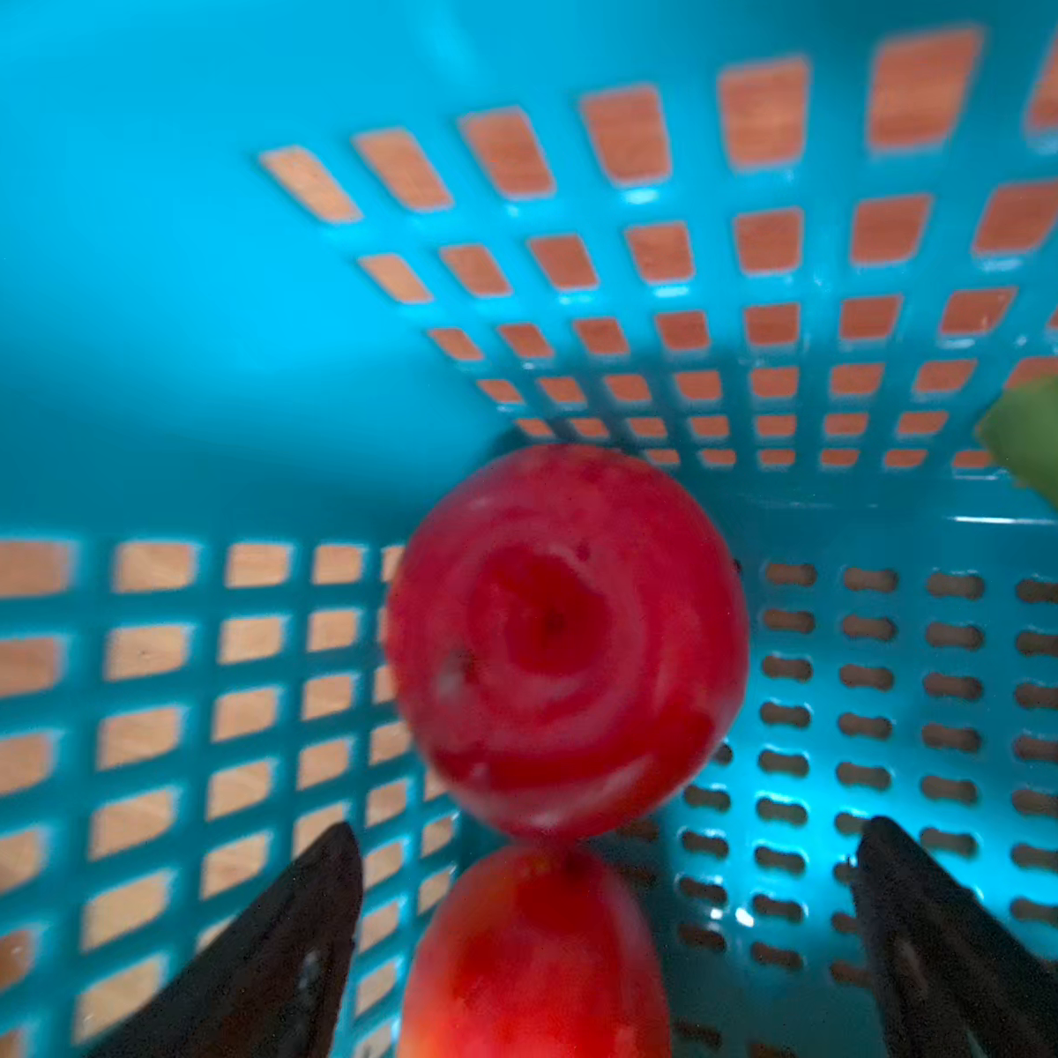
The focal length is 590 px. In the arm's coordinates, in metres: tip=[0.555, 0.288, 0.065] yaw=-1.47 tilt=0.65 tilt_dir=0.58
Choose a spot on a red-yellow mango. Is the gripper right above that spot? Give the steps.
Red-yellow mango: at (535, 953)
Going straight down, the gripper lands at: (604, 848)
Error right in the picture ≈ -0.012 m
Error up in the picture ≈ -0.015 m
Picture right, in the arm's axes = (cos(yaw), sin(yaw)) = (cos(-1.47), sin(-1.47)) = (0.101, -0.995)
Picture up, in the arm's axes = (-sin(yaw), cos(yaw)) = (0.995, 0.101)
Move = error right × picture right + error up × picture up = -0.012 × (0.101, -0.995) + (-0.015) × (0.995, 0.101) = (-0.016, 0.010) m
Goal = tip + move = (0.555, 0.288) + (-0.016, 0.010) = (0.539, 0.298) m
Length of the move = √((-0.016)² + 0.010²) = 0.019 m
Lined up (within 0.02 m)? 0.019 < 0.02, so yes
